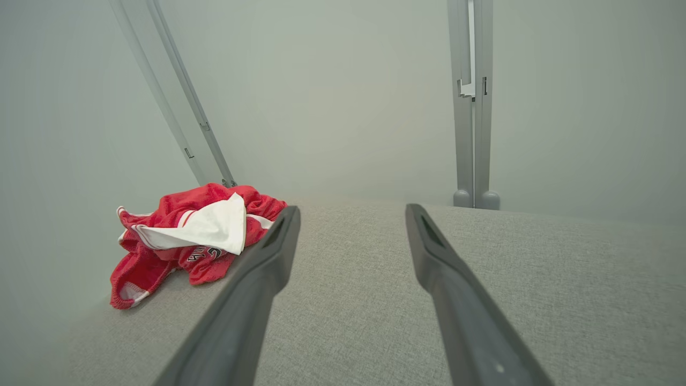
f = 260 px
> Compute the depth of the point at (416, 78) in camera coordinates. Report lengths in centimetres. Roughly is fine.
59 centimetres.
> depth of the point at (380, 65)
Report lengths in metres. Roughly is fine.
0.62 metres.
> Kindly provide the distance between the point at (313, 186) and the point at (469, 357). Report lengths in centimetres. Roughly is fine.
91 centimetres.
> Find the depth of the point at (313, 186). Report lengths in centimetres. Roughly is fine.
95 centimetres.
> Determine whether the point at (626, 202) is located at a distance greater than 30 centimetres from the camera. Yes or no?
Yes.
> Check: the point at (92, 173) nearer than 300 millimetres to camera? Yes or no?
No.
